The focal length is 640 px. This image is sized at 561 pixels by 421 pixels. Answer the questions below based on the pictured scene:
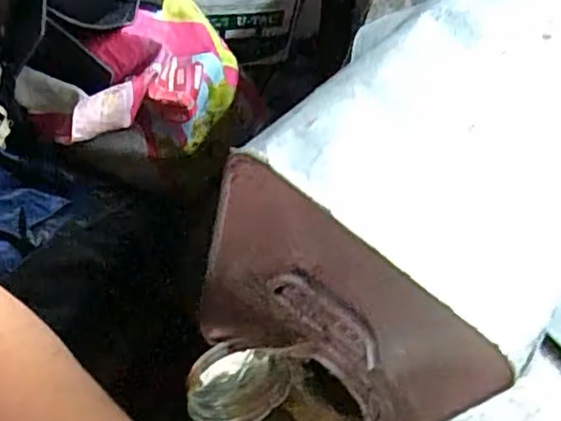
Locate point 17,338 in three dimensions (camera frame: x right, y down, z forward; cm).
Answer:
(-12.3, 6.0, 28.1)

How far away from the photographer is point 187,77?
590 mm

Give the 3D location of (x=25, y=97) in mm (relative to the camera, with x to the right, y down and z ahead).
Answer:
(-250, -111, 598)

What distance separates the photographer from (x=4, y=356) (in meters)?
0.27

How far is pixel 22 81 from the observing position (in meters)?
0.59

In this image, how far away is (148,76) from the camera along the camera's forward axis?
1.745ft

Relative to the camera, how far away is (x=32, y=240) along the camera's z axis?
486mm

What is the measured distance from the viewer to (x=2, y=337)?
27.8cm

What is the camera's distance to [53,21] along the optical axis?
53.2 cm

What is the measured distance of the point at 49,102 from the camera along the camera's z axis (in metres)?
0.59

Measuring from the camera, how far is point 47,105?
59.7 cm

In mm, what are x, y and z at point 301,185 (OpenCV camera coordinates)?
(5, -7, 195)
